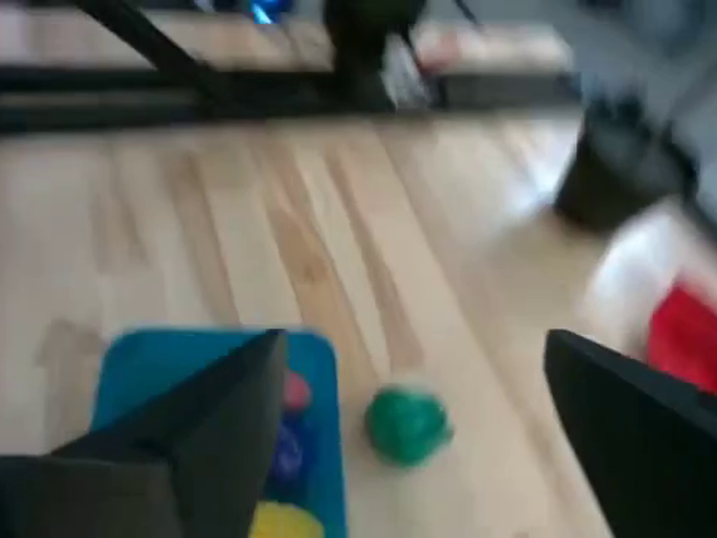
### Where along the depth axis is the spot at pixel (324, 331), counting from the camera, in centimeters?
36.8 cm

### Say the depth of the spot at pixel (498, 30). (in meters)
0.691 m

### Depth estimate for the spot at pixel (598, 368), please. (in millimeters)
84 mm

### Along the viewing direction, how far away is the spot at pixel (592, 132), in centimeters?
43.8 cm

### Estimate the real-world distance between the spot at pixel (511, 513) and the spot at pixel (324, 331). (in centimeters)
18.0 cm

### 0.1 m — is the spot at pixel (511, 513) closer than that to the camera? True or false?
False

